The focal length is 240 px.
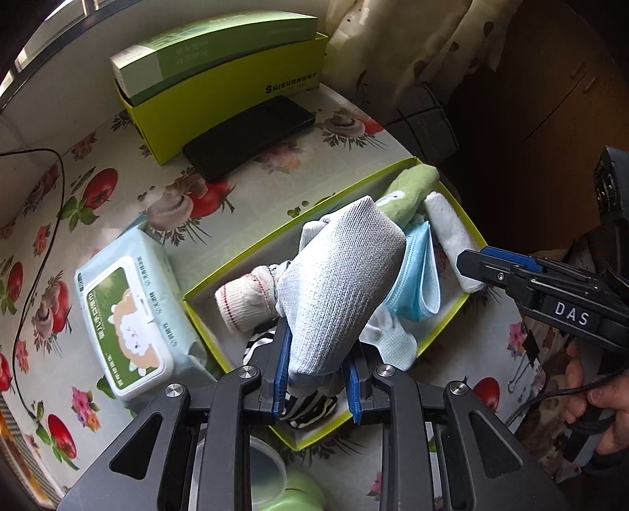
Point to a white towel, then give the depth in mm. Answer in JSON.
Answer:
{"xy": [448, 232], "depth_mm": 197}

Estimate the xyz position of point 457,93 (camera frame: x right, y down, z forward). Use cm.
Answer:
(48.7, -57.3, 55.3)

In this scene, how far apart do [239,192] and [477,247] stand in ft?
0.91

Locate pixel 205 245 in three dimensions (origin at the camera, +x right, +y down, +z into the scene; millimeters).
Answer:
(-105, -18, 219)

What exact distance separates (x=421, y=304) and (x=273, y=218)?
0.16 meters

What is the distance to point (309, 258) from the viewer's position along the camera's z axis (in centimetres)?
9.1

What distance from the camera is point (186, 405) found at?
6.1 cm

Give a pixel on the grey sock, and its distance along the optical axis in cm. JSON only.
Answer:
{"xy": [346, 275], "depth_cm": 8.4}

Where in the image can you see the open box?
[464,218]

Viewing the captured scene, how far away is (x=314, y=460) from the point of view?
17.3cm

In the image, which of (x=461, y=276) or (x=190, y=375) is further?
(x=461, y=276)

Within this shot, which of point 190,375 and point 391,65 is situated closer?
point 190,375

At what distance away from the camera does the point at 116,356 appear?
0.12 m

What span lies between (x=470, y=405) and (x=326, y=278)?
0.221 feet

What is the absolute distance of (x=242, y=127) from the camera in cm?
25.8

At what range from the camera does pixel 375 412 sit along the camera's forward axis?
0.07m

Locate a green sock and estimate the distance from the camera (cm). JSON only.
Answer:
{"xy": [413, 189], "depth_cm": 19.9}

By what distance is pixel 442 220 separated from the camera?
0.644 feet

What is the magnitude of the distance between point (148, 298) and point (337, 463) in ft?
0.72

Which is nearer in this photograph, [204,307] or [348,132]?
[204,307]

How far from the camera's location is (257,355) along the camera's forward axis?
8.8cm
